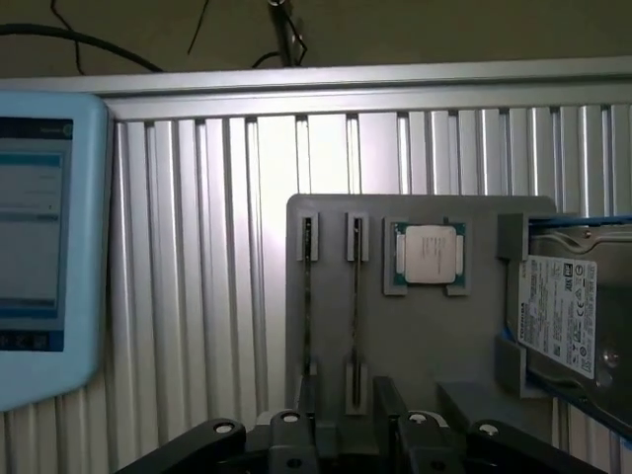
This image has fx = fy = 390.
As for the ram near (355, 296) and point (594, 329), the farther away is the ram near (355, 296).
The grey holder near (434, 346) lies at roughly 298 millimetres from the camera.
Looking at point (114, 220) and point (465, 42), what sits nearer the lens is point (114, 220).
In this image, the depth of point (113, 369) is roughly 304 millimetres.
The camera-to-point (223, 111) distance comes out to 302 millimetres.
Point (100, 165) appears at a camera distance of 272 millimetres.
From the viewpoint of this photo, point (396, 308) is 298 millimetres away.
